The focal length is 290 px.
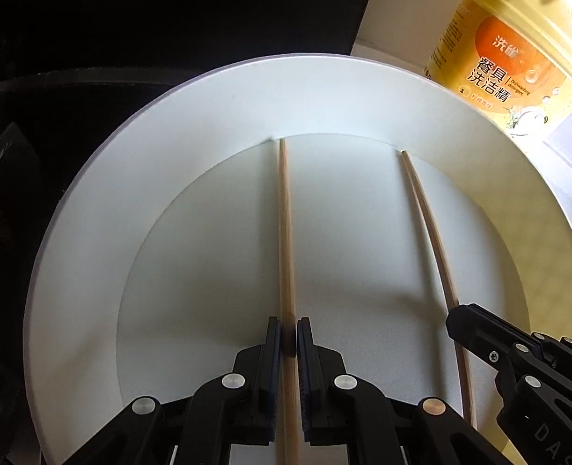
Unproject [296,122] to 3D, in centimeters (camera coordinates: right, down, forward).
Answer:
(0.6, -6.7, 16.5)

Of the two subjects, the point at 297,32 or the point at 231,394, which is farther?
the point at 297,32

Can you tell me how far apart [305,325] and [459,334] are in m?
0.080

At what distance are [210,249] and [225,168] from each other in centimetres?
4.9

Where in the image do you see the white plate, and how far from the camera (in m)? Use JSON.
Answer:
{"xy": [203, 128], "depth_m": 0.132}

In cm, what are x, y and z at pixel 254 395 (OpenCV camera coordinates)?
(-0.9, 4.6, 7.1)

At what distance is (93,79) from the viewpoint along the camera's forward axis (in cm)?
22.0

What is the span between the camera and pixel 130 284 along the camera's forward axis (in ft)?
0.405

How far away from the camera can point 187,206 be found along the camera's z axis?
0.474 ft

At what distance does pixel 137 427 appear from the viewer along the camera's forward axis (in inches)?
2.08

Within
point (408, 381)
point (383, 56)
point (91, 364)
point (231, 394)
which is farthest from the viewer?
point (383, 56)

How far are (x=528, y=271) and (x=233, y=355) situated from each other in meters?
0.205

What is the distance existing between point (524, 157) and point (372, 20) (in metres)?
0.188

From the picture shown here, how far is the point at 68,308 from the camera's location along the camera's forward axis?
0.081 metres

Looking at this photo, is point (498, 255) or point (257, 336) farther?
point (498, 255)

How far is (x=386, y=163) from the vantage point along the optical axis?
176mm

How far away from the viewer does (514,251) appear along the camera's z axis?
0.163m

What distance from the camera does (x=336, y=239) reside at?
0.149 m
